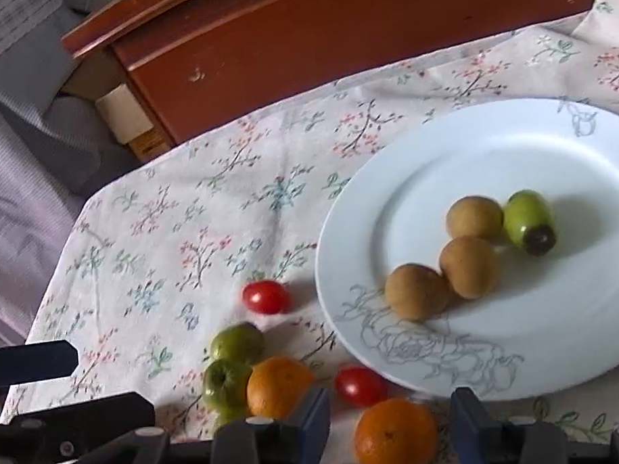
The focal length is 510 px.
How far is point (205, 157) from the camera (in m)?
0.430
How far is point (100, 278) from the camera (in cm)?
38.4
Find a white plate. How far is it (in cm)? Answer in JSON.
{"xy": [570, 312], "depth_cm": 21.9}
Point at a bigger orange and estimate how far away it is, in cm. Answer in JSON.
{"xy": [277, 385], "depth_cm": 22.1}
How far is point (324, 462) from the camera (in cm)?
21.8
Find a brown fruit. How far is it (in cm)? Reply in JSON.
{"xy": [469, 260], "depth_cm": 22.7}
